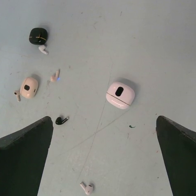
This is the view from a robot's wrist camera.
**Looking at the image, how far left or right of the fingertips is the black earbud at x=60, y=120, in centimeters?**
I need to move sideways to line up with the black earbud at x=60, y=120, and the move is 9.9 centimeters left.

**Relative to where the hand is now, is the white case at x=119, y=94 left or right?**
To grasp the white case at x=119, y=94, the jaws have to slide right.

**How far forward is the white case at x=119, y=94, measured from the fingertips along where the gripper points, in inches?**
In the gripper's forward direction, the gap from the tips to the white case at x=119, y=94 measures 5.2 inches.

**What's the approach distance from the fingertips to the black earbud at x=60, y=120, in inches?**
To be level with the black earbud at x=60, y=120, the gripper must still advance 5.3 inches.

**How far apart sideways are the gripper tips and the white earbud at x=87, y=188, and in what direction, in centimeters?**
In the left-right direction, the white earbud at x=87, y=188 is displaced from the claw by 3.3 centimeters left.

